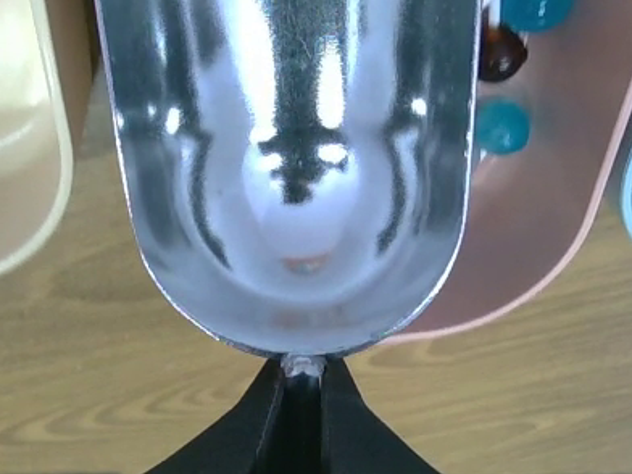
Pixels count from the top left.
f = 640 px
the spot at (550,382) vs the spot at (47,2) depth delta:
16.6 cm
farthest of the spot at (576,44) and the spot at (516,468):
the spot at (516,468)
the spot at (553,213) camera depth:
16.3 cm
the spot at (629,33) observed depth:
13.0 cm
